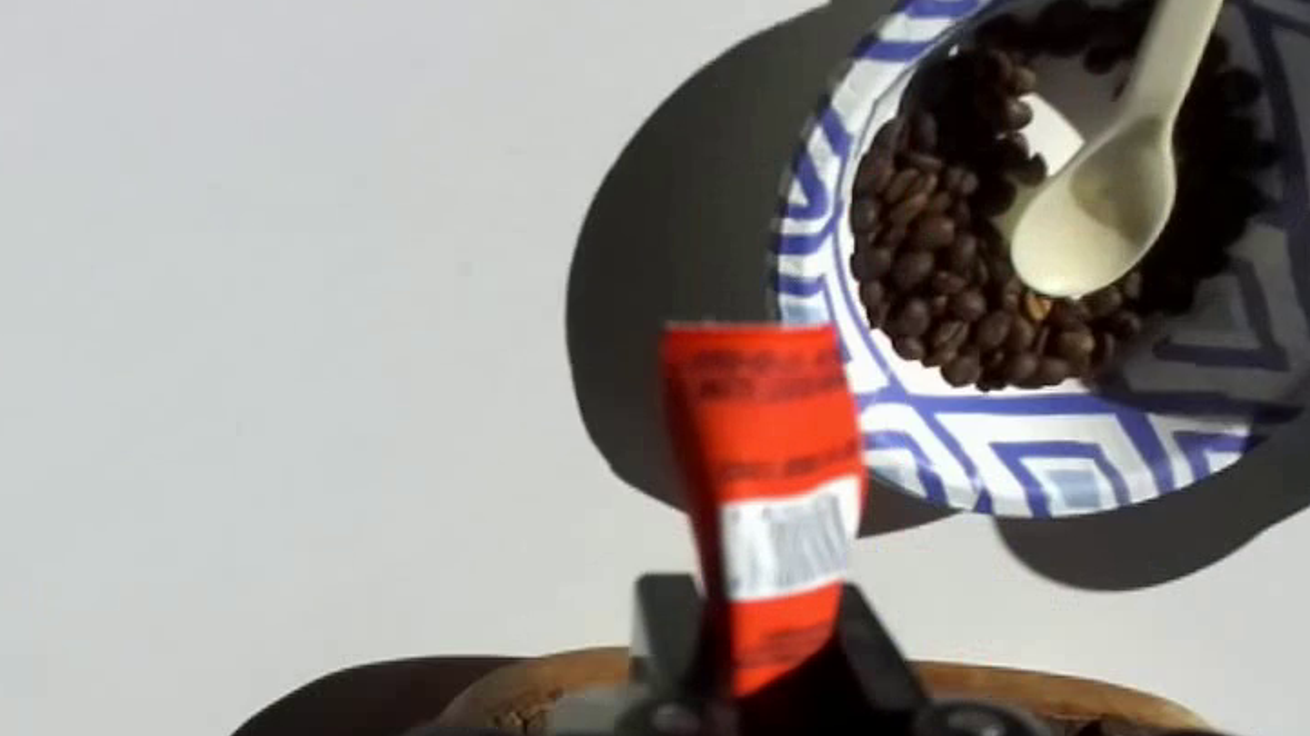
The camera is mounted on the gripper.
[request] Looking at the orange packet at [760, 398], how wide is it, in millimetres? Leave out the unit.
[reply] 20
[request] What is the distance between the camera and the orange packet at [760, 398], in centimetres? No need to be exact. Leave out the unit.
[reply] 14
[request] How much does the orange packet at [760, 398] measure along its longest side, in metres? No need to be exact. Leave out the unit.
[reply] 0.04
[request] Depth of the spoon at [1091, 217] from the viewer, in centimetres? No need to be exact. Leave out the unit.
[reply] 32
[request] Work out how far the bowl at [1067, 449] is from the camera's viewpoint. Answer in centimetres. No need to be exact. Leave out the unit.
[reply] 34
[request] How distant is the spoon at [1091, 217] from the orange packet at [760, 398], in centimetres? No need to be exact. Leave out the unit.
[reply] 23
